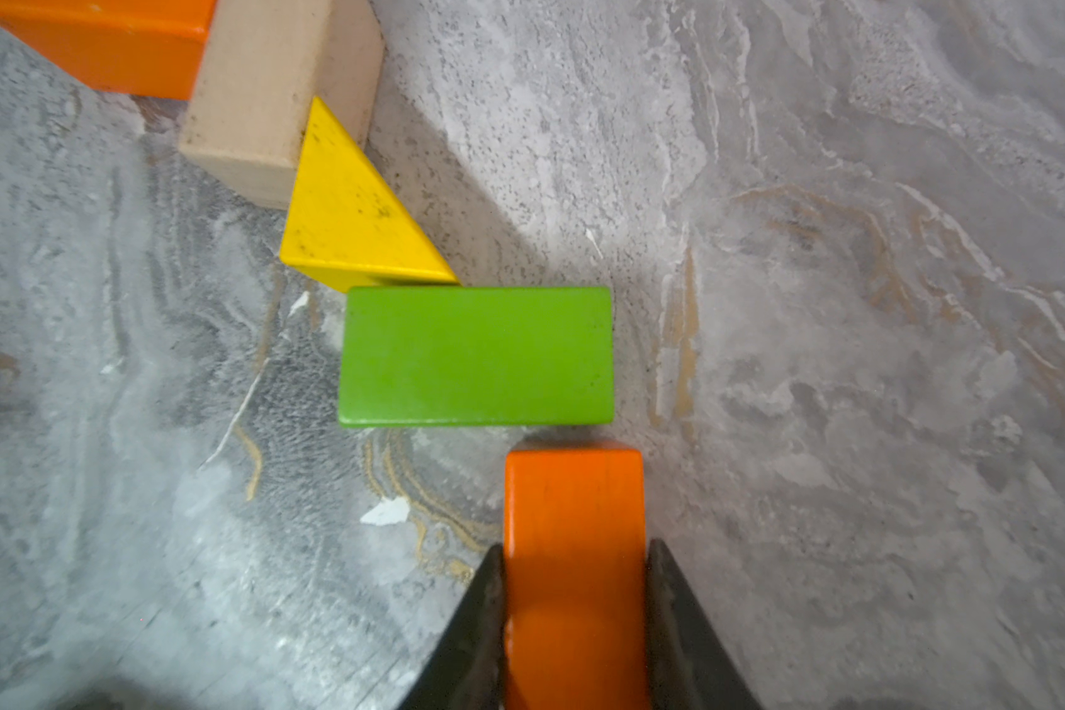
Operator: Measure the green brick seen at (454, 354) for me, longest side. Reply in plain English.
Robot: Roughly 60 mm at its longest.
Operator: What is the distance between the camera and the orange brick seen at (576, 501)? Reply in plain English.
Robot: About 84 mm from the camera.
Operator: Estimate the camera's range to the tan block seen at (295, 47). Reply in plain English.
Robot: Roughly 107 mm from the viewpoint.
